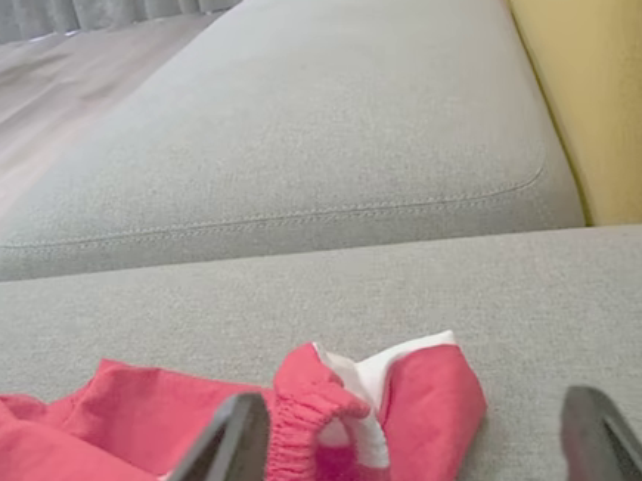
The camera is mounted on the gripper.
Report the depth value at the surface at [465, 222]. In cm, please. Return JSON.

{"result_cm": 60.7}

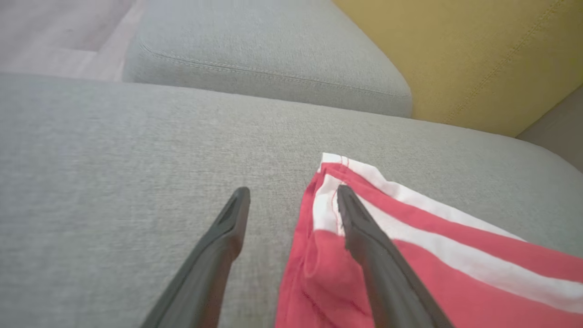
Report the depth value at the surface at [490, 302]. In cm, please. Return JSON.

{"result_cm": 10.5}

